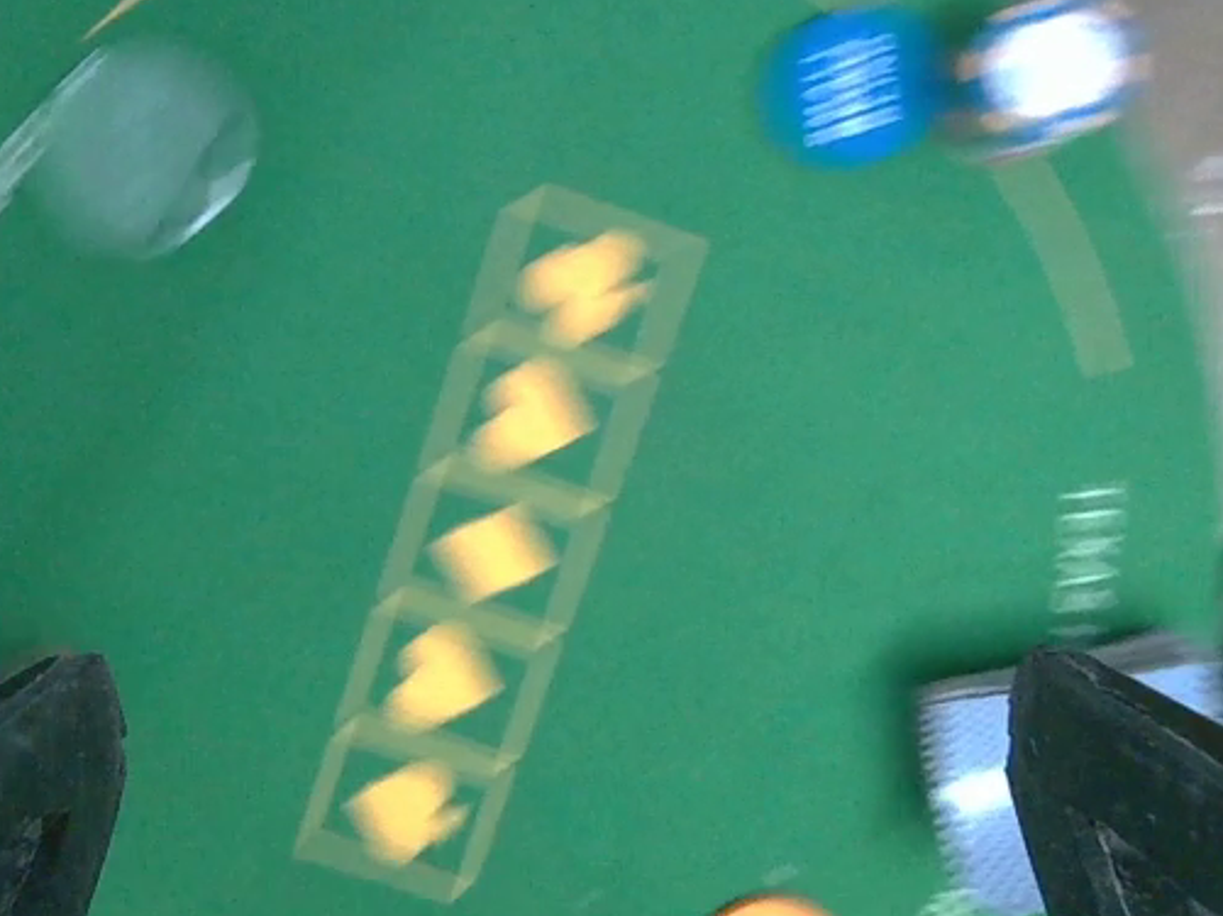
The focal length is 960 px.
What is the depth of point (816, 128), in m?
0.303
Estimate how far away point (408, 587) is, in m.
0.312
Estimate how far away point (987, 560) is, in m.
0.314
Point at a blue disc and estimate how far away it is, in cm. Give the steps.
Location: (850, 76)
Edges: (851, 10), (851, 164)
Size in pixels = 164 − 10 = 154 px
Actual size ≈ 4.9 cm
Distance from the camera = focal length × actual size ÷ size in pixels = 960 × 4.9 ÷ 154 = 30.5 cm
